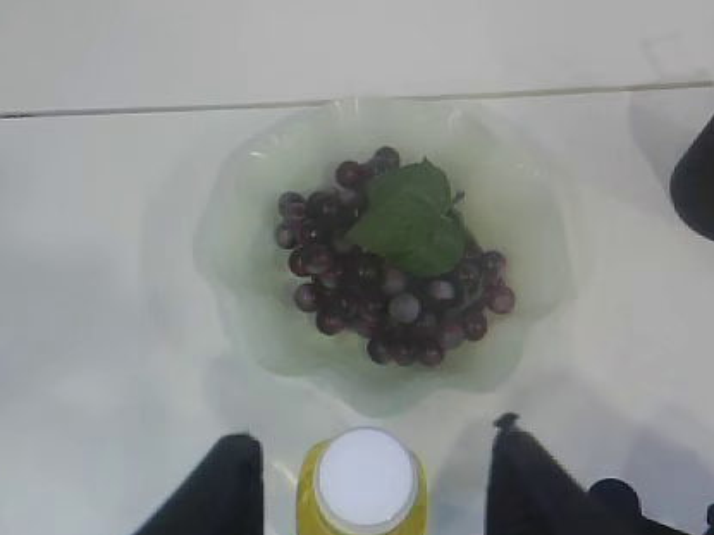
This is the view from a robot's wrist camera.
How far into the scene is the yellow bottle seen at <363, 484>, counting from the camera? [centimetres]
about 32.5 centimetres
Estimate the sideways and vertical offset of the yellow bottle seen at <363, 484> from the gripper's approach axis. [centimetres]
left by 0.1 centimetres and down by 12.0 centimetres
